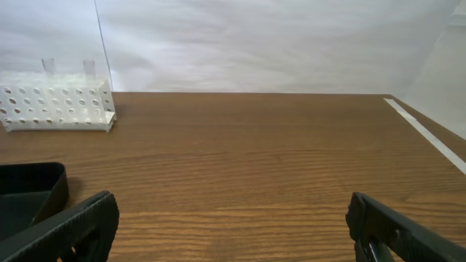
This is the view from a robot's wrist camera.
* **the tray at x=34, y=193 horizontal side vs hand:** left
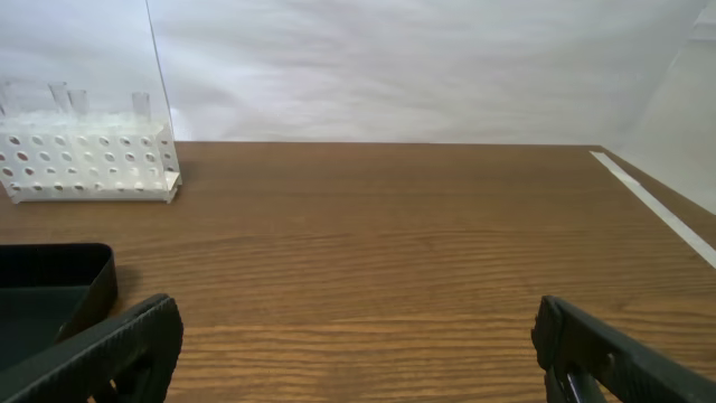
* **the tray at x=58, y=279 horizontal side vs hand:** left
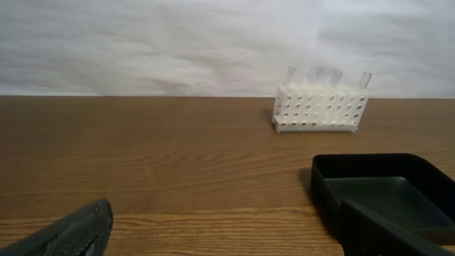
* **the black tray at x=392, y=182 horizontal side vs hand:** right
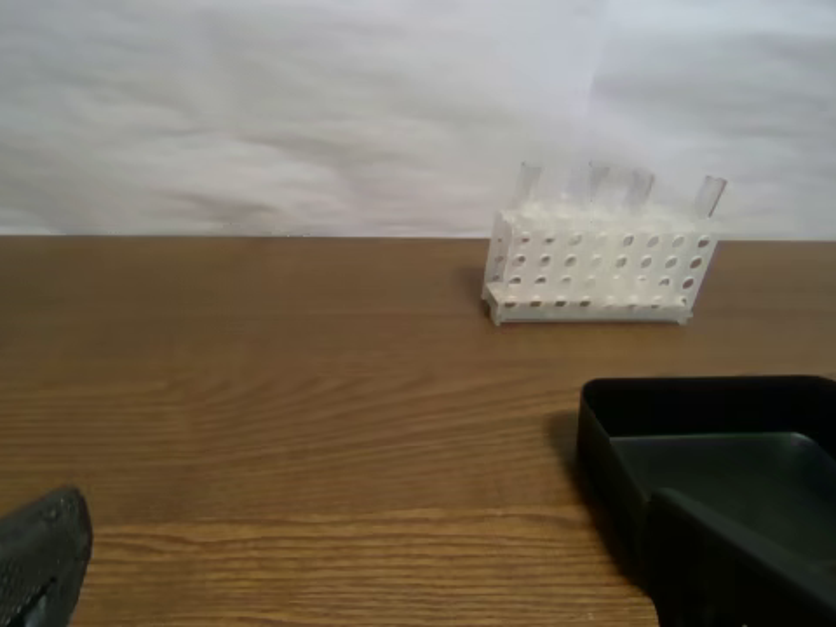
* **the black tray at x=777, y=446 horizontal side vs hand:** right
